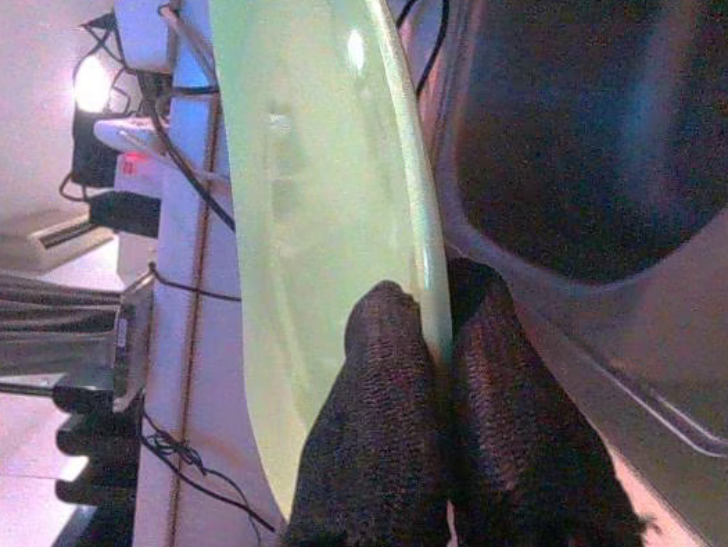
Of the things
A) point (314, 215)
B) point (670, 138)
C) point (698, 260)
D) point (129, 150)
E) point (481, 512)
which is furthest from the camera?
point (129, 150)

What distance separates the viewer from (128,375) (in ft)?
1.745

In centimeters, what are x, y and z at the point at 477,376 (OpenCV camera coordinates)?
(1.4, 1.3, 7.0)

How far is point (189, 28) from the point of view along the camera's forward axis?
49.4 cm

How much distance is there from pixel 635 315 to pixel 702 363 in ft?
0.106

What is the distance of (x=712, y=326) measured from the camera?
0.131m

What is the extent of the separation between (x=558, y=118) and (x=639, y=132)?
6.6 centimetres

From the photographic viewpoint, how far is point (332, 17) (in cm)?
14.3

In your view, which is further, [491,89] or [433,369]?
[491,89]

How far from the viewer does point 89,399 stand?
62.2cm

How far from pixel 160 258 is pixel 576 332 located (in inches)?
17.31

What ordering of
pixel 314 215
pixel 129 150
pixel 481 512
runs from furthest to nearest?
pixel 129 150, pixel 314 215, pixel 481 512

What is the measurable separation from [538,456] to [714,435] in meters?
0.092

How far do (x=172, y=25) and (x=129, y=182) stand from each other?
0.594 ft

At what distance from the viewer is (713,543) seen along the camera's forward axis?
11.9cm

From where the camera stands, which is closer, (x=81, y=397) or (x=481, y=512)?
(x=481, y=512)

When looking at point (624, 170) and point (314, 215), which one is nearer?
point (314, 215)

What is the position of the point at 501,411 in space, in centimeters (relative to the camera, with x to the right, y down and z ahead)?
(1.6, 1.6, 6.5)

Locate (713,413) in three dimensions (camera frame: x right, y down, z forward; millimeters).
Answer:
(82, 33, 127)

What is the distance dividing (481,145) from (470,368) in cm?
40.1

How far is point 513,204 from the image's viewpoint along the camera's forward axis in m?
0.406

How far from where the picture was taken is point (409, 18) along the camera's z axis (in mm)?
511

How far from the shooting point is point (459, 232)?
1.291 ft
